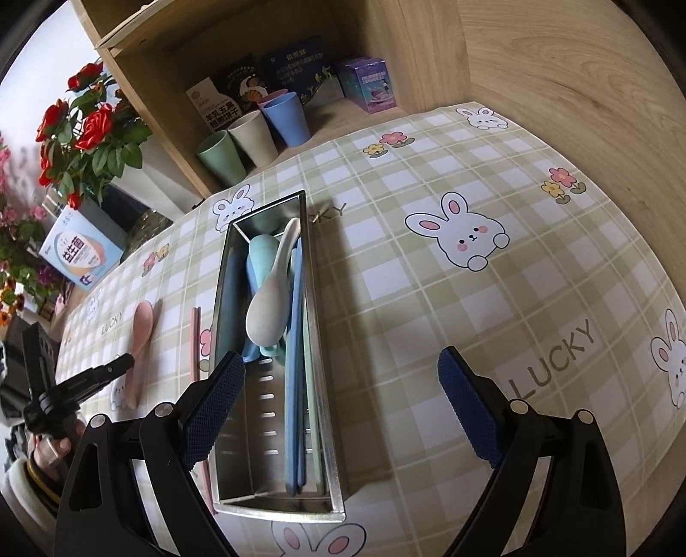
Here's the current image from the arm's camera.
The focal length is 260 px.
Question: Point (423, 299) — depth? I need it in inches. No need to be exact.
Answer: about 8 inches

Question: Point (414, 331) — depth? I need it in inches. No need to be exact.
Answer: about 8 inches

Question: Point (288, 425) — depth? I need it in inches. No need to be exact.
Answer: about 7 inches

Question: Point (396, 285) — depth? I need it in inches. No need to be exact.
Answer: about 9 inches

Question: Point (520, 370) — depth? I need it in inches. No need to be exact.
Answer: about 6 inches

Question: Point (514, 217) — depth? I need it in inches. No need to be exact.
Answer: about 9 inches

